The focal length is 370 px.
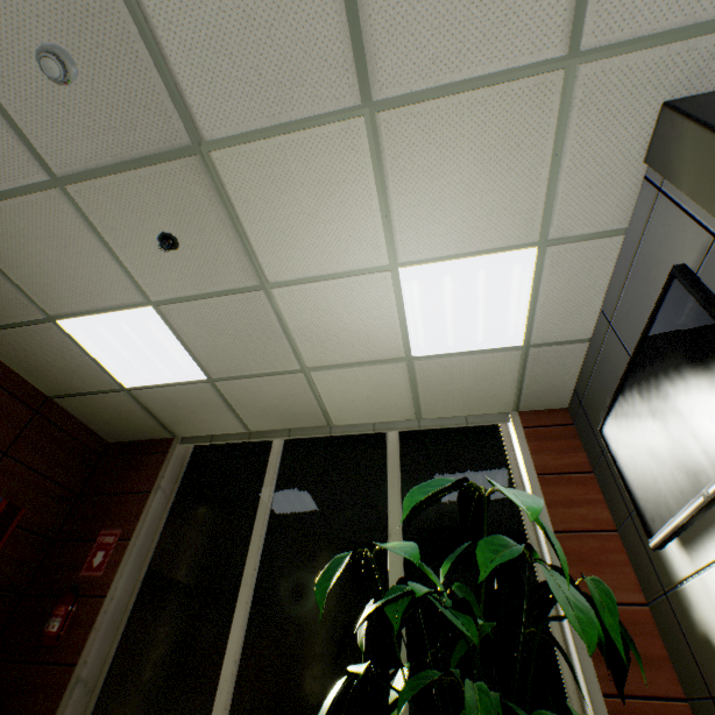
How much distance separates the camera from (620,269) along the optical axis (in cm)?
254

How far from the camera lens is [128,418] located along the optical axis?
172 inches

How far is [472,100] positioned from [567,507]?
3.16 m

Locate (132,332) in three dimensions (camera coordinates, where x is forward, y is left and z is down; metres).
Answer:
(3.30, 2.01, -0.22)

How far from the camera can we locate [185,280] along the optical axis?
9.36 feet

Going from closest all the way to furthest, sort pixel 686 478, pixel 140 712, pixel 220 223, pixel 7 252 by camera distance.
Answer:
1. pixel 686 478
2. pixel 220 223
3. pixel 7 252
4. pixel 140 712

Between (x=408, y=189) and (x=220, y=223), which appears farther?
(x=220, y=223)

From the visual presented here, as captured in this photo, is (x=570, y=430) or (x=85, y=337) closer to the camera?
(x=85, y=337)

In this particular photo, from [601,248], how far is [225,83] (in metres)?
2.50

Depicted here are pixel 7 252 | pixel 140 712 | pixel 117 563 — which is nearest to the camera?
pixel 7 252

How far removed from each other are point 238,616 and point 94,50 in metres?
4.08

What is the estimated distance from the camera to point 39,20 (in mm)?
1761

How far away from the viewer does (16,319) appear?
3247 millimetres

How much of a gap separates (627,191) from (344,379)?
2.55 m

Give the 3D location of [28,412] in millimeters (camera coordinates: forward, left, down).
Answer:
(3906, 3474, 583)

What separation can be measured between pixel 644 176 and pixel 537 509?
199 cm

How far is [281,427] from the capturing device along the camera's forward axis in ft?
14.3

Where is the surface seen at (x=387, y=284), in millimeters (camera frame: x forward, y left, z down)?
(2804, -223, -549)

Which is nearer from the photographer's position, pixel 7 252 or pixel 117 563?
pixel 7 252

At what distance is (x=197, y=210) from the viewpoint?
95.7 inches

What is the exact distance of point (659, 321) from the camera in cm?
201

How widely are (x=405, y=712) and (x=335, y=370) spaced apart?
8.54ft

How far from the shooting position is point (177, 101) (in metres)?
2.00
